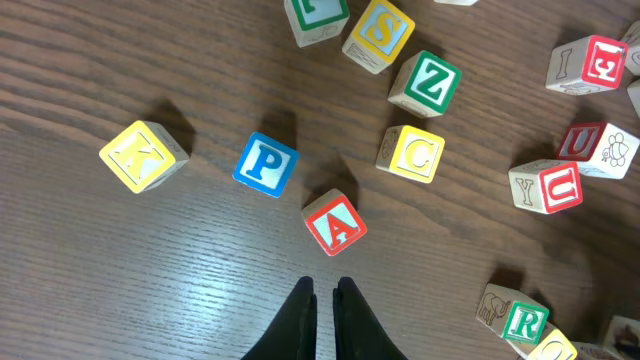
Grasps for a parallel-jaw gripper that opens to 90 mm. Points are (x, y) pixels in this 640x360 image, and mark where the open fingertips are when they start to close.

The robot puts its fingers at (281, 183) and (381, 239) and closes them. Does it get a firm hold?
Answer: No

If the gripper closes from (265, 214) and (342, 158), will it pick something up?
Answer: No

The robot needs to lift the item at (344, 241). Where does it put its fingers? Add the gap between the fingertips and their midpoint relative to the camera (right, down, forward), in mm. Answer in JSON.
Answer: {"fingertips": [[298, 240], [361, 194]], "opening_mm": 52, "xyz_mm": [5, 25, 221]}

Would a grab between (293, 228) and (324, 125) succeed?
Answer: No

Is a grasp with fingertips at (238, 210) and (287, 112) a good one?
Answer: Yes

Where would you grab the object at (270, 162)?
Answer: [[229, 145], [303, 181]]

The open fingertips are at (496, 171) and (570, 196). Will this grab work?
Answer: Yes

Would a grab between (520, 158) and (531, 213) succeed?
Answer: Yes

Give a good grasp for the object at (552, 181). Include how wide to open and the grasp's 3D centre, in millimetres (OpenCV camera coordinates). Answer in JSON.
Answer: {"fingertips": [[518, 147], [552, 215]], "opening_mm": 61, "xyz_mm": [159, 2, 241]}

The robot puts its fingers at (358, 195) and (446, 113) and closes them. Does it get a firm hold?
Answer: No

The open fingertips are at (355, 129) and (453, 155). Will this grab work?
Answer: Yes

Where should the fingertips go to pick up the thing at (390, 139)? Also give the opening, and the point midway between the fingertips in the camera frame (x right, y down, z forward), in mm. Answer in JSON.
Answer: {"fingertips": [[357, 173], [446, 135]], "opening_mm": 69, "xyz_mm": [55, -18, 224]}

